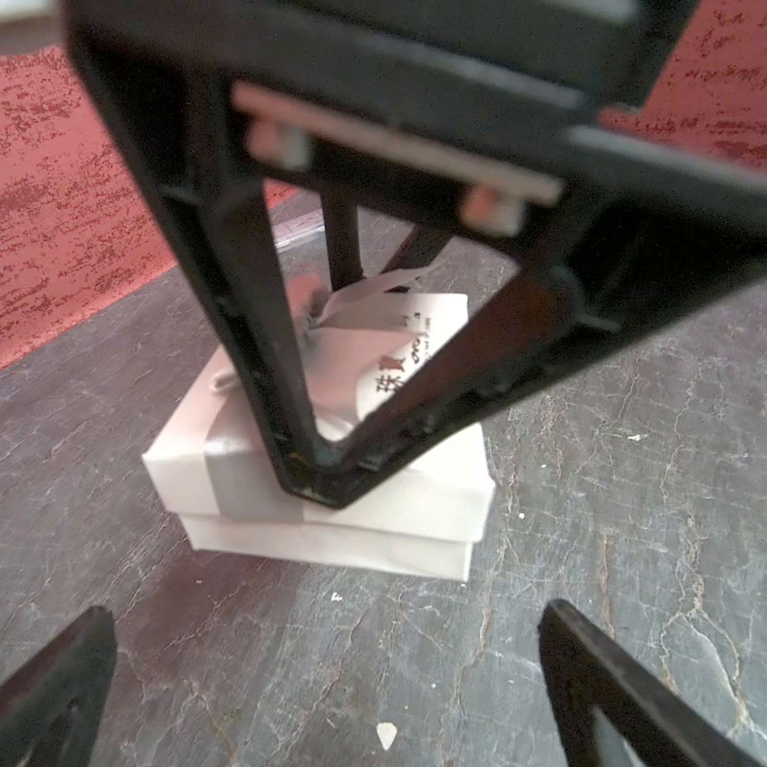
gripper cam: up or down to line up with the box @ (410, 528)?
Up.
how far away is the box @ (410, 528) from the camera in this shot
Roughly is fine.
9 centimeters.
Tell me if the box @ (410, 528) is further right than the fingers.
Yes.
